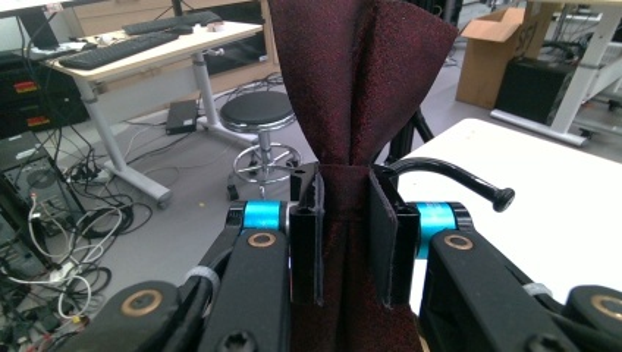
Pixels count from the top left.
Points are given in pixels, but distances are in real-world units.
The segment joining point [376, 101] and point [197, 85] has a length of 187.8 centimetres.
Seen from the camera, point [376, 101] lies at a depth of 8.8 centimetres.
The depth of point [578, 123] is 176.0 centimetres.
